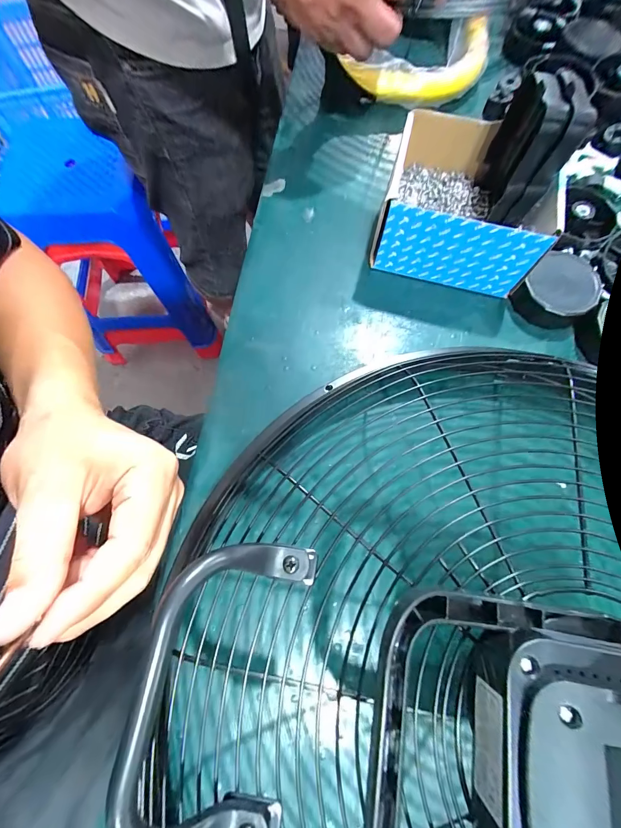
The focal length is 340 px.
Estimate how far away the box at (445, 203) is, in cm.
30.1
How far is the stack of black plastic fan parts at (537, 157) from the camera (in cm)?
25.7
